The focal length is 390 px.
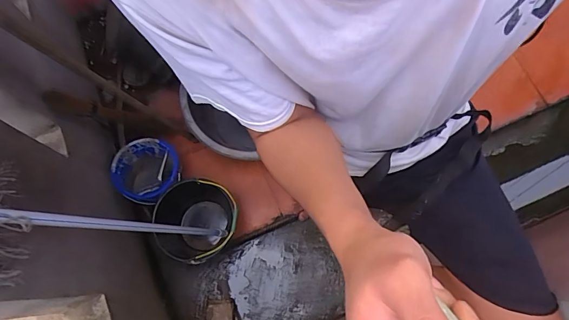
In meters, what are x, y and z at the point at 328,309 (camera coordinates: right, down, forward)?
(0.165, 0.567, 1.480)

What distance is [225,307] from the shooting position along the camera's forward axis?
1.431 metres

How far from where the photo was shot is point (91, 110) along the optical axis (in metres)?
1.286

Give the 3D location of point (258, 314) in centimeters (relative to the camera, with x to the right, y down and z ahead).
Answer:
(-9.7, 58.7, 147.8)

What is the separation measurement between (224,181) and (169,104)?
0.383 m

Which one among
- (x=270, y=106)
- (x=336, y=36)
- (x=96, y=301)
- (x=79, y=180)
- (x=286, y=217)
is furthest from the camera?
(x=286, y=217)

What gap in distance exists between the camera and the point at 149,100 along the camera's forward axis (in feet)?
5.178

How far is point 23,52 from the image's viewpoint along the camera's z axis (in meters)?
1.039

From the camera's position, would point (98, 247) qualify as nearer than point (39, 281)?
No

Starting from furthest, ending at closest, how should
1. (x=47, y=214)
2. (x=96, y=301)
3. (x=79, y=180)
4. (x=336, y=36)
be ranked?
1. (x=79, y=180)
2. (x=96, y=301)
3. (x=47, y=214)
4. (x=336, y=36)

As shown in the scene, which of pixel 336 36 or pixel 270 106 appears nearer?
pixel 336 36

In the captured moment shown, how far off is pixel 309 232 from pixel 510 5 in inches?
51.85

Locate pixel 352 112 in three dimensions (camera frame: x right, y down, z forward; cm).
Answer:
(8.1, -5.7, 46.8)

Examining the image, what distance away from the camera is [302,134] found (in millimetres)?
425

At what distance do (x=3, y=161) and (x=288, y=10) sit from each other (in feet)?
2.179

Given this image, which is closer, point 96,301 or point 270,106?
point 270,106

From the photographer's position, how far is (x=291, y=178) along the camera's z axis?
1.226 feet

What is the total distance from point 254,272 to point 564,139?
1.483 m

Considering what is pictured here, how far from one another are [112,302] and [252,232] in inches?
24.55

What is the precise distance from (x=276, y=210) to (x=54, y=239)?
88.0cm

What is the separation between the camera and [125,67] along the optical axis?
5.096 ft

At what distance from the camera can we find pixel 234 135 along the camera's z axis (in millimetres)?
1493

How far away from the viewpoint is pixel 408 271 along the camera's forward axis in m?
0.191
